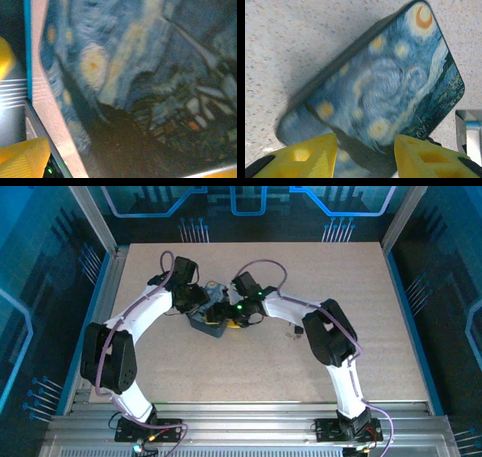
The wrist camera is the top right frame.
Measured along the approach axis, the fingertips are short of the tin near (x=386, y=85) by 49 millimetres.
For a straight-on approach to the tin near (x=386, y=85), shift the end effector 18 millimetres to the right and 17 millimetres up.
